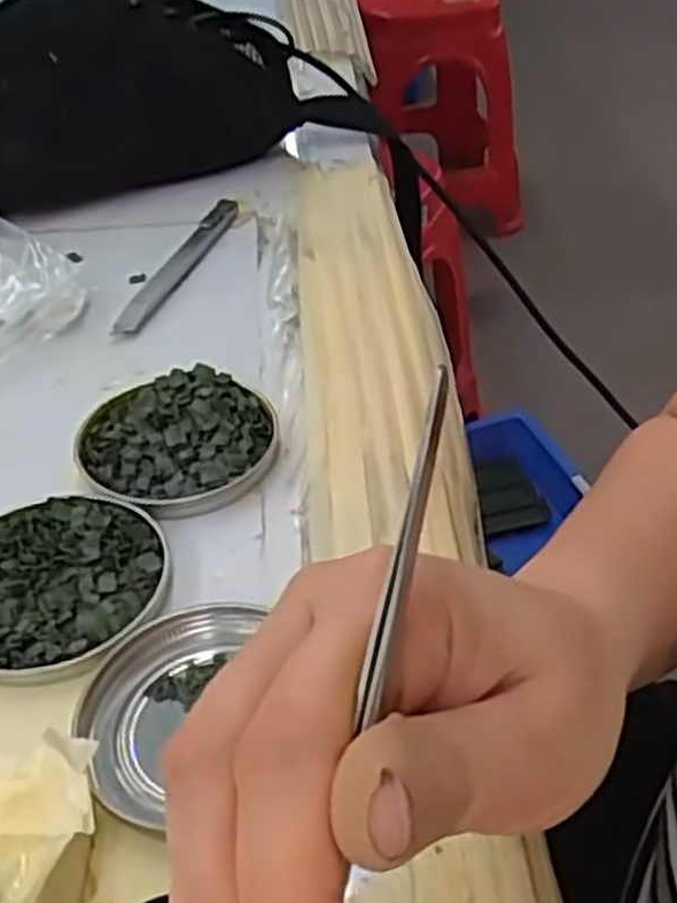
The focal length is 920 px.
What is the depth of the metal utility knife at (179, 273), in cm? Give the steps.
Edge pixels: (235, 201), (117, 336)
Actual size across the line of sight ≈ 9.4 cm
Apparent size = √((235 − 117)² + (336 − 201)²) = 179 px
Depth = focal length × actual size ÷ apparent size = 920 × 9.4 ÷ 179 = 48.3 cm
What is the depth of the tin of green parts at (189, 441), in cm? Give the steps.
Edge pixels: (74, 441), (279, 439)
Actual size across the line of sight ≈ 8.3 cm
Apparent size = √((279 − 74)² + (441 − 439)²) = 205 px
Depth = focal length × actual size ÷ apparent size = 920 × 8.3 ÷ 205 = 37.2 cm
